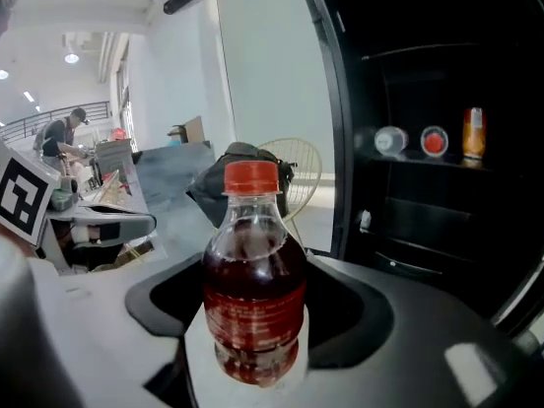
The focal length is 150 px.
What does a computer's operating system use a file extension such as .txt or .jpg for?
It uses the extension to help identify the file's type and choose which program should open it.
depth of the red cap at (250,176)
approx. 8.5 centimetres
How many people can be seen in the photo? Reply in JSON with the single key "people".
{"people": 1}
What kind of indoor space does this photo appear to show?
A workshop or lab-like room
Not the pixel distance, the real one: how far is the red cap at (250,176) from the soda bottle at (252,280)?
approx. 5.8 centimetres
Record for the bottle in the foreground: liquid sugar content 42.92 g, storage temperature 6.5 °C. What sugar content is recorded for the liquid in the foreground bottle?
The recorded sugar content is 42.92 g.
Please tell me how long the red cap at (250,176) is.
approx. 3.3 centimetres
I'm curious how wide the red cap at (250,176) is.
approx. 2.1 centimetres
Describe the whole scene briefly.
A clear plastic bottle of dark liquid stands close to the camera, between the dark parts of a gripper. To the right is a dark cabinet with a few items on its shelf, and behind the bottle there is a wire-backed chair with something black on it. On the left, a person leans over a cluttered work area in a bright room with white walls.
